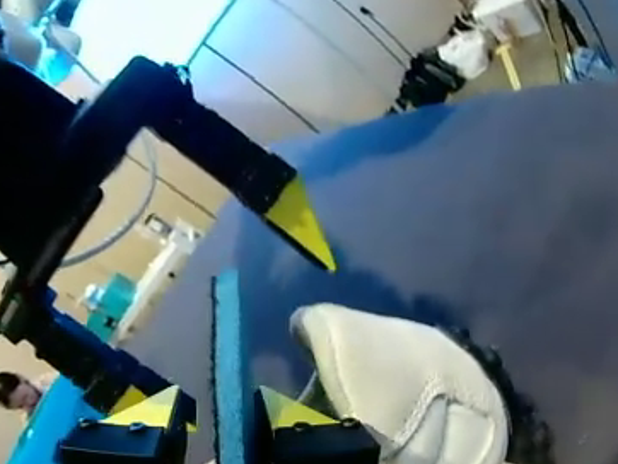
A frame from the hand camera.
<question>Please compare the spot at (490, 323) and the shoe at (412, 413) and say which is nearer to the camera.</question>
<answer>shoe at (412, 413)</answer>
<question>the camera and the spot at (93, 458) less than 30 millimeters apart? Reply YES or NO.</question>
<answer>NO</answer>
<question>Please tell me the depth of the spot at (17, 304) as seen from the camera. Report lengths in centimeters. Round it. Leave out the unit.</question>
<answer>11</answer>
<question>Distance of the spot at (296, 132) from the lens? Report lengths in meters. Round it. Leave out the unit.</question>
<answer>2.15</answer>
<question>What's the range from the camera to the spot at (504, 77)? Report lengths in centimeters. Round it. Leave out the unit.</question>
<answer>163</answer>
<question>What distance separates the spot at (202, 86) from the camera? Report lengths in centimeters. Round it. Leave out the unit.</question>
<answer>191</answer>
